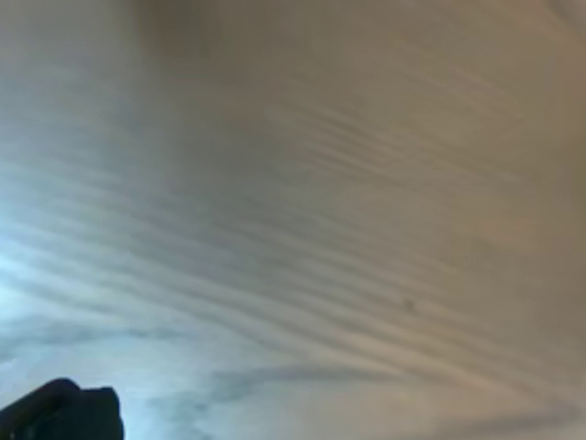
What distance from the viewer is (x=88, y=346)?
0.917 feet

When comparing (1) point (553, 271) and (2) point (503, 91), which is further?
(1) point (553, 271)

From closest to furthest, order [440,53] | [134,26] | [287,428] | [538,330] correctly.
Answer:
[134,26]
[440,53]
[287,428]
[538,330]

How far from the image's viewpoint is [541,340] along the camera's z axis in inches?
13.18

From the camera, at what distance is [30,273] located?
266mm

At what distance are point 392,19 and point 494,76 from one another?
55 mm

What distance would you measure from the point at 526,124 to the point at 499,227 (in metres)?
0.050

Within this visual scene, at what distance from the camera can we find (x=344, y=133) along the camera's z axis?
0.918 feet

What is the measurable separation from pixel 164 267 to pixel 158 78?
7.3cm

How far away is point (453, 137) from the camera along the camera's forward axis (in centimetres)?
29.2

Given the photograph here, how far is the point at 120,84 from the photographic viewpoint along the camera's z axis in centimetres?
25.5

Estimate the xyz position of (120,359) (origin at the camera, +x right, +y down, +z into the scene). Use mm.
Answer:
(-66, 54, 284)

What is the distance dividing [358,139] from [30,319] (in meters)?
0.141

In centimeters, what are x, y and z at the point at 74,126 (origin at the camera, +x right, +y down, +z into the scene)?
(-7.7, -3.4, 25.5)

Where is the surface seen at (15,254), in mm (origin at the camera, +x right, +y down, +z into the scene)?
(-98, 12, 263)

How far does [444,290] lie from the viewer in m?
0.312

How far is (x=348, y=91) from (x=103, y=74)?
92 mm

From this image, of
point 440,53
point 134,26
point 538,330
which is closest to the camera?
point 134,26

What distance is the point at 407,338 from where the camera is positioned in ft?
1.030

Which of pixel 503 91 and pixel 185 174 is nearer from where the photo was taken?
pixel 185 174

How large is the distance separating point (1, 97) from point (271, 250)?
0.369 feet

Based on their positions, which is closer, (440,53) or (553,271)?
(440,53)

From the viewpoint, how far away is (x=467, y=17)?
278mm
